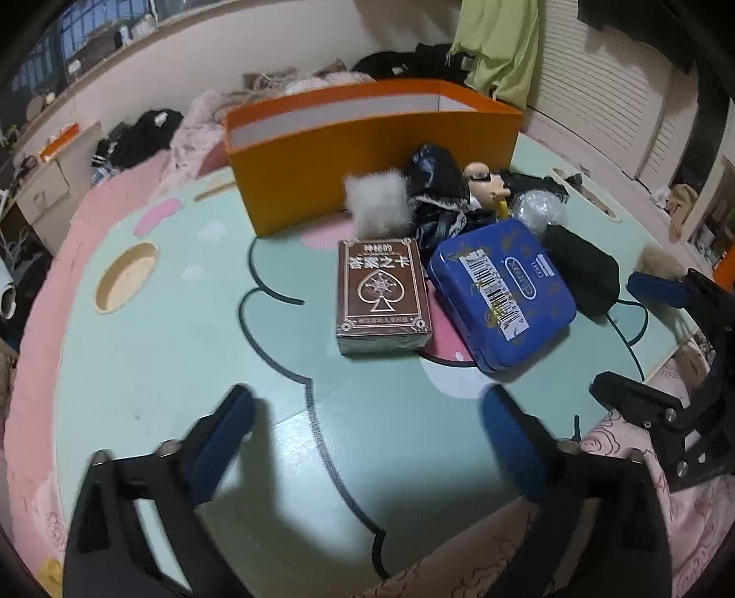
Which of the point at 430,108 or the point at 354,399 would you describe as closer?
the point at 354,399

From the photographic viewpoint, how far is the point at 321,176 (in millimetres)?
158

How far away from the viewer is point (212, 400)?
0.401 feet

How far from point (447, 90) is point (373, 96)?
0.09 metres

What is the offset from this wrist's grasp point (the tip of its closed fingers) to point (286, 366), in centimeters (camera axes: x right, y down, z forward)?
(-3.9, -1.1, 0.3)

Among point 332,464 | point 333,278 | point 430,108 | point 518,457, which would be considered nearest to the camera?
point 518,457

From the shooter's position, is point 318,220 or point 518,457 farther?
point 318,220

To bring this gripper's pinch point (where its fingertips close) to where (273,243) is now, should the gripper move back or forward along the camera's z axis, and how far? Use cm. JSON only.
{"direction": "forward", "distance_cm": 4.9}

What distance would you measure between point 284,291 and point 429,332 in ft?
0.28

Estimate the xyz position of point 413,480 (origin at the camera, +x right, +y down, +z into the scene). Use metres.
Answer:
(0.018, 0.066, 0.101)

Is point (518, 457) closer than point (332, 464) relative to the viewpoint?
Yes

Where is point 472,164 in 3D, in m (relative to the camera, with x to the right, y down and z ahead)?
(0.072, -0.104, 0.164)

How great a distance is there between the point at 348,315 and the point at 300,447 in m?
0.06

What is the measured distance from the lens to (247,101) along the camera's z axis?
739 millimetres

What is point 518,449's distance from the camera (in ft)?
0.25

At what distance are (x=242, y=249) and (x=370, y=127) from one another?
11.6 cm

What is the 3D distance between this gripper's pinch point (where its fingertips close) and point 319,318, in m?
0.05

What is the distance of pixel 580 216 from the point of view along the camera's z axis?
0.615ft

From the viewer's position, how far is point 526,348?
0.11 metres

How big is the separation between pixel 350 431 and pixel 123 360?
15.8 cm

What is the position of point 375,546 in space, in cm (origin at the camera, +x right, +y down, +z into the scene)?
(0.3, 9.0, 8.6)

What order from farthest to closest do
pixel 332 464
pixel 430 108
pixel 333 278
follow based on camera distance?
pixel 430 108, pixel 333 278, pixel 332 464

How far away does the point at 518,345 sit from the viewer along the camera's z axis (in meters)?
0.11

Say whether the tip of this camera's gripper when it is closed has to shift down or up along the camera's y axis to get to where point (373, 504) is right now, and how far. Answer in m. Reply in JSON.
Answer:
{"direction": "down", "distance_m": 0.040}

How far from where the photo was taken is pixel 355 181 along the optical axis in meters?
0.16

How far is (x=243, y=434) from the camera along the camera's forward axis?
0.327ft

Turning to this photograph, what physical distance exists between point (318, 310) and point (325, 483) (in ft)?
0.29
